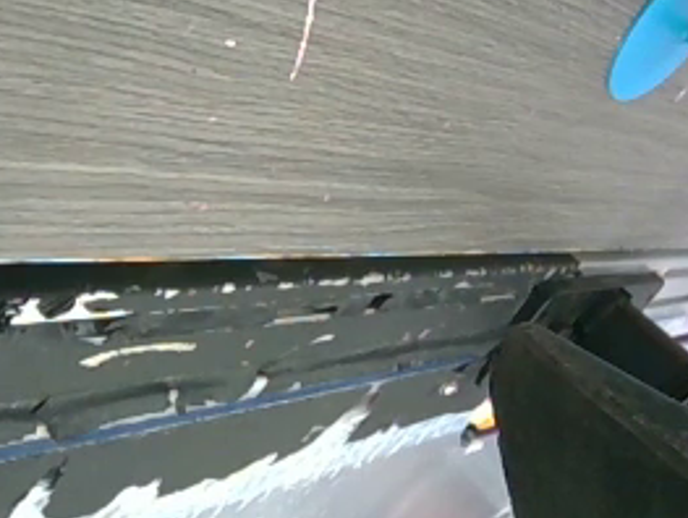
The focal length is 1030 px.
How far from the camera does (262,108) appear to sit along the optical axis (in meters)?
0.267

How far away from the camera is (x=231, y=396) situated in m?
0.373

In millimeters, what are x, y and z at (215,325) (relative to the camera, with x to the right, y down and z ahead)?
(-42, 21, 330)

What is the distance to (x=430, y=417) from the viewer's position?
55.9 cm

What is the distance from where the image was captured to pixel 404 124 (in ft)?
1.069

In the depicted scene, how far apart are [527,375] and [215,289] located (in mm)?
187

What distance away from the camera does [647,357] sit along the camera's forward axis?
59.3 cm

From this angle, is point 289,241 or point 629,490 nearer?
point 629,490

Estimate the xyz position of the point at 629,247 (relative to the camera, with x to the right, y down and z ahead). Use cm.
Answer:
(16.3, -0.7, 62.0)

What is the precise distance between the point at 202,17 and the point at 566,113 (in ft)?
0.724

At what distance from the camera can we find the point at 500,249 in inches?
18.45

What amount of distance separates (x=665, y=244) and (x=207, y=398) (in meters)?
0.404

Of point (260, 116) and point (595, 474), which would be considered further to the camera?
point (260, 116)

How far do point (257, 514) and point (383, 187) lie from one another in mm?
201

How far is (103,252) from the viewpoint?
26.1cm

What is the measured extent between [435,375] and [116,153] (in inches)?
12.23

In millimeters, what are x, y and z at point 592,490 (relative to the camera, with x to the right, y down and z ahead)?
(26, 25, 116)

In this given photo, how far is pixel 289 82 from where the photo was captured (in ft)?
0.872

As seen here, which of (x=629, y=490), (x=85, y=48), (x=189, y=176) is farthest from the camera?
(x=189, y=176)

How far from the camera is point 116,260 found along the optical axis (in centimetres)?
26.6

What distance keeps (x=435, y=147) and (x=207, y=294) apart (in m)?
0.096

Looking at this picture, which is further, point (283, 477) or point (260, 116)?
point (283, 477)

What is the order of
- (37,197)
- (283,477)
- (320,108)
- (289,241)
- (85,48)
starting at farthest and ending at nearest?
1. (283,477)
2. (289,241)
3. (320,108)
4. (37,197)
5. (85,48)
